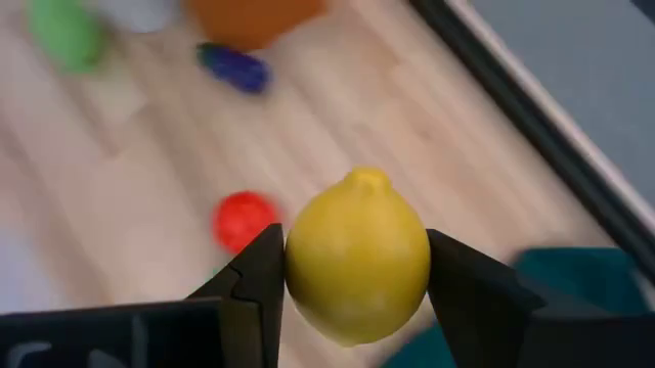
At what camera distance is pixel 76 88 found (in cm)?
34.3

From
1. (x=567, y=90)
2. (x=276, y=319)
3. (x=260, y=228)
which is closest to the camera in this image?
(x=276, y=319)

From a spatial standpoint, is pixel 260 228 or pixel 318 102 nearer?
pixel 260 228

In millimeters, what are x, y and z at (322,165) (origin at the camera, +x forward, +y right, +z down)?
(309, -2, -21)

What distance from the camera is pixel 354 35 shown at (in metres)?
0.319

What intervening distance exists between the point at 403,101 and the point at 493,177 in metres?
0.105

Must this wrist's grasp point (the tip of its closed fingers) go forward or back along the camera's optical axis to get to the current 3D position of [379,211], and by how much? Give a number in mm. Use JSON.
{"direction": "back", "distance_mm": 21}

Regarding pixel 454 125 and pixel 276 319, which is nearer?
pixel 276 319

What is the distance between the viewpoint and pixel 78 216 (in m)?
0.327

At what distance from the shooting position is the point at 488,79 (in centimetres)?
29.5

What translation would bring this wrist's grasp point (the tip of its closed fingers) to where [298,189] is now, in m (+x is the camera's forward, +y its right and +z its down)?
(0.200, -0.036, -0.017)

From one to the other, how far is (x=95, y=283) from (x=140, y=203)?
87 millimetres

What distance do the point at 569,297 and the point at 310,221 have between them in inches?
2.39

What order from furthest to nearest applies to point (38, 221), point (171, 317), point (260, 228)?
1. point (38, 221)
2. point (260, 228)
3. point (171, 317)

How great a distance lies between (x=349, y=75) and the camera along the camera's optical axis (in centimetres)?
31.6

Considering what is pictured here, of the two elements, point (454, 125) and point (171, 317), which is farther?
point (454, 125)

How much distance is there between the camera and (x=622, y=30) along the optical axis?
29.4 centimetres

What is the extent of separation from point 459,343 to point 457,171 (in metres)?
0.233

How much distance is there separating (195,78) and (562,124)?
33.8cm

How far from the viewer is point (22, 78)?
0.352 metres

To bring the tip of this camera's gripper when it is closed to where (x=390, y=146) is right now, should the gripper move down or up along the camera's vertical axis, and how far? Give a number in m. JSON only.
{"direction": "up", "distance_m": 0.056}

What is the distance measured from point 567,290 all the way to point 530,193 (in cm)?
8.3

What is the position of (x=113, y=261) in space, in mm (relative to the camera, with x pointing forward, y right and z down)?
(318, -204, 71)

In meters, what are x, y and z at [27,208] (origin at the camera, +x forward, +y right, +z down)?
(0.333, -0.301, 0.021)

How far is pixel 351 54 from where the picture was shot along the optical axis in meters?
0.318

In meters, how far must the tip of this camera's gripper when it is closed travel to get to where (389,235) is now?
0.024

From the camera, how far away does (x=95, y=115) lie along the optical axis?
1.108ft
